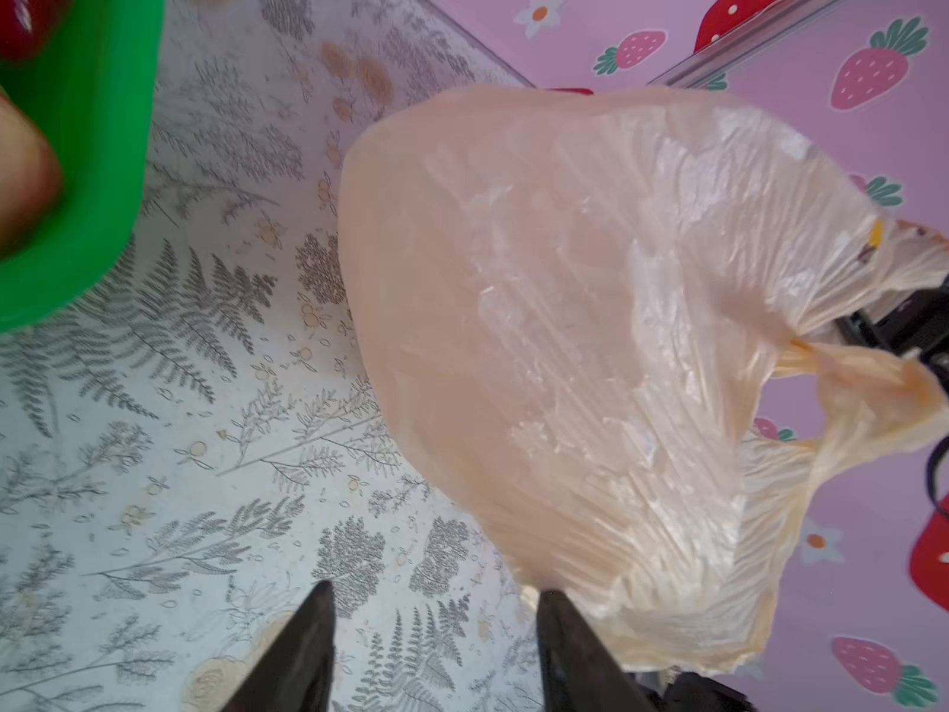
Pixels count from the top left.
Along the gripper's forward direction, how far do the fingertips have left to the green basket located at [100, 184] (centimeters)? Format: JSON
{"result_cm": 9.4}

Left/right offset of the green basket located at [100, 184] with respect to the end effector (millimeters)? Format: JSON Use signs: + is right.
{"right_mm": -117}

